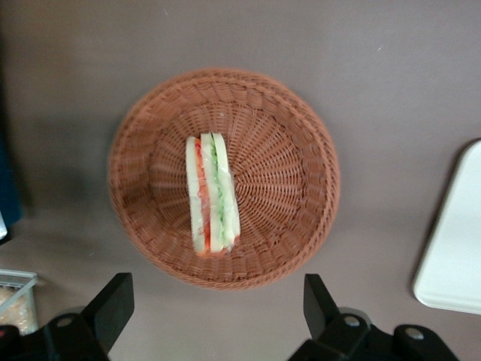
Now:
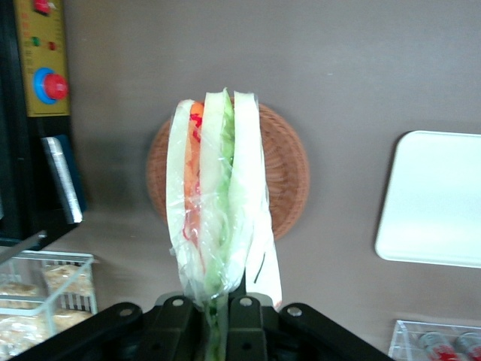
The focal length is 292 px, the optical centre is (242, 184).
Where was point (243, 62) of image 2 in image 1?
[256, 22]
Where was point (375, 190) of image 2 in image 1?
[422, 214]
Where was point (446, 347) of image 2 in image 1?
out of view
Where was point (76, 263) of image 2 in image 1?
[12, 286]
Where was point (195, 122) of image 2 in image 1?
moved
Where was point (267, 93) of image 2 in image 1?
[288, 70]
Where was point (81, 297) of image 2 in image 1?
hidden
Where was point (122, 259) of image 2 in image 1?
[76, 282]
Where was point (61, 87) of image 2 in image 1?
out of view
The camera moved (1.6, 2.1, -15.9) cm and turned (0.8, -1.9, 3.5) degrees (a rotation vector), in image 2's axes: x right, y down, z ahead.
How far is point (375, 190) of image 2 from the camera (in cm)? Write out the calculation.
Match in image 1: (422, 214)
Lens distortion: small
Corrected for the turn = (422, 214) rotated by (-0.8, 1.9, -3.5) degrees = (438, 207)
Disparity in x = 438 − 375 = 63 px
Pixels from centre = 438 − 242 = 196 px
Depth = (focal length × move right − pixels from centre × move ahead) ÷ disparity = (292 × 1.6 − 196 × (-15.9)) ÷ 63 = (467.2 − (-3116.4)) ÷ 63 = 3583.6 ÷ 63 = 56.9 cm
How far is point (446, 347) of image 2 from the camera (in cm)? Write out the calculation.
Match in image 1: out of view, so can't triangulate
Depth by eye ≈ 63.9 cm
